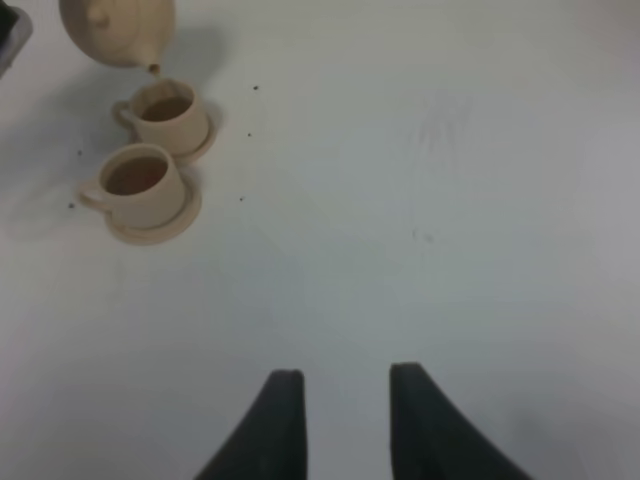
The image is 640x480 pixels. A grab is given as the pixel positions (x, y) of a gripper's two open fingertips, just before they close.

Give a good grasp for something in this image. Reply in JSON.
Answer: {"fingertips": [[92, 214], [193, 174]]}

